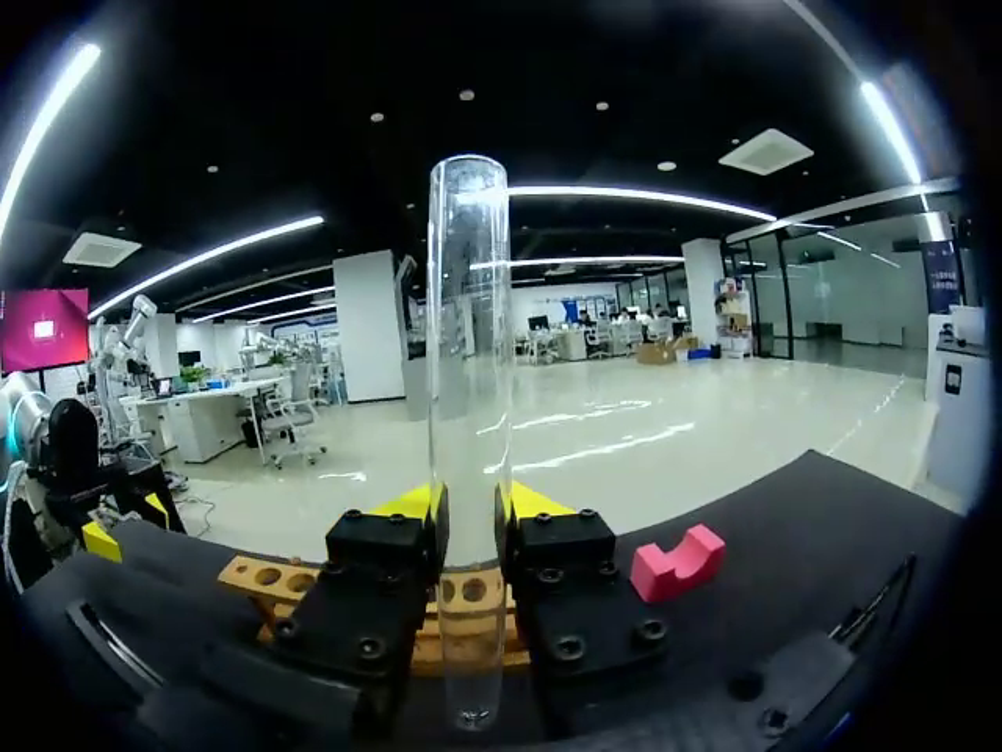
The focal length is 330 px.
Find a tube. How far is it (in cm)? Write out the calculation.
Pixel: (472, 351)
Opposite edges: (429, 443), (509, 443)
Span in pixels = 509 − 429 = 80 px
Physical span ≈ 2.2 cm
Depth = focal length × physical span ÷ span in pixels = 330 × 2.2 ÷ 80 = 9.1 cm
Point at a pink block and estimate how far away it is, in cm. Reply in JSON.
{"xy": [663, 575], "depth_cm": 19.3}
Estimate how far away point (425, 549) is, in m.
0.074
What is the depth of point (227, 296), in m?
4.837
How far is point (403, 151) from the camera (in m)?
2.505
